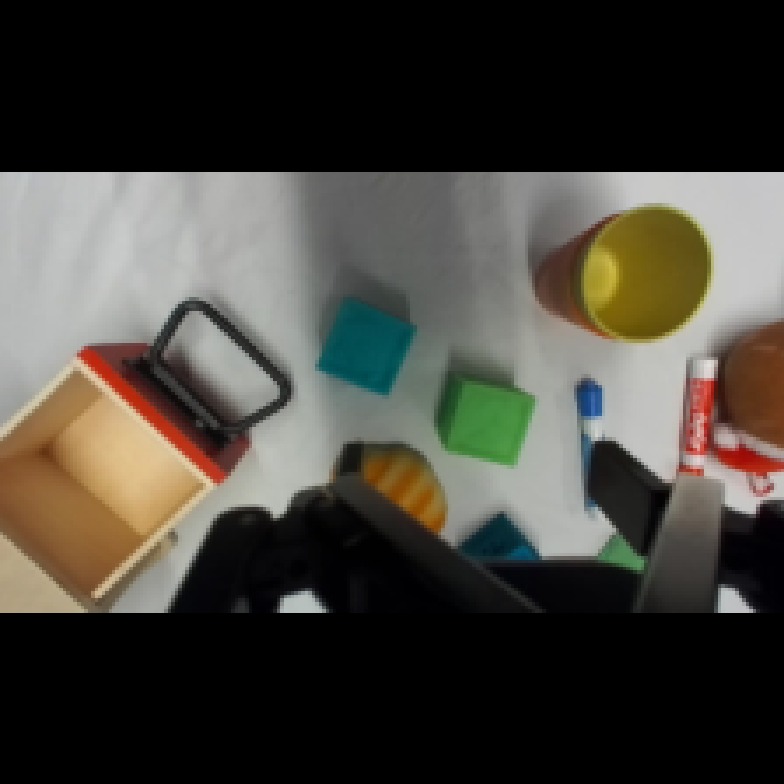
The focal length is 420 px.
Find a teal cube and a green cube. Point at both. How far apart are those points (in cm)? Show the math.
Teal cube: pixel (365, 348), depth: about 30.5 cm
Green cube: pixel (481, 421), depth: about 32.4 cm
Offset in the image plane: about 10.2 cm
Depth offset = 32.4 - 30.5 = 1.9 cm
Total distance = sqrt(offset in the image plane^2 + depth offset^2) = sqrt(10.2^2 + 1.9^2) = 10.4 cm
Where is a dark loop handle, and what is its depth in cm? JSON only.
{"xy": [204, 418], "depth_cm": 31.3}
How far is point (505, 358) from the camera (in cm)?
36.3
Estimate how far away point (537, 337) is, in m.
0.361
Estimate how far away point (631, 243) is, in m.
0.312
